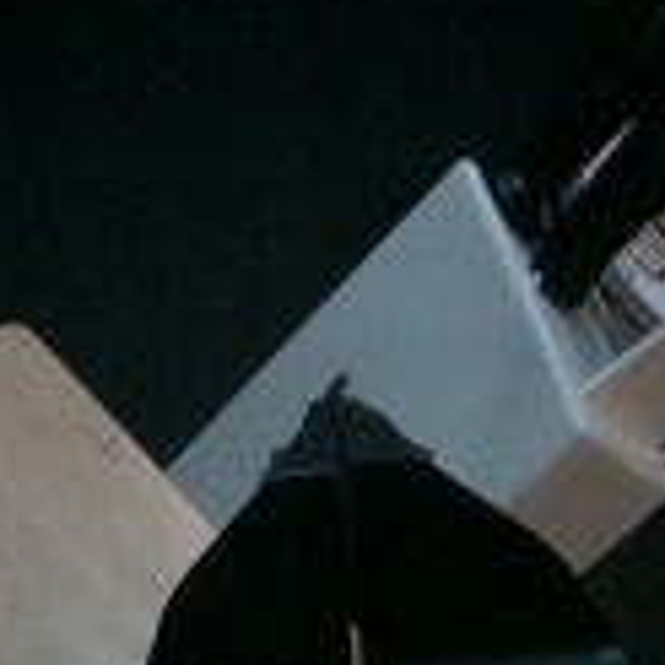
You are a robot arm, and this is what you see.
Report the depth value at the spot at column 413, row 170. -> 444 mm
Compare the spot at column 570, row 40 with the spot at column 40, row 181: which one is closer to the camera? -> the spot at column 40, row 181
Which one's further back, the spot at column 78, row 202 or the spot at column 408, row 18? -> the spot at column 408, row 18
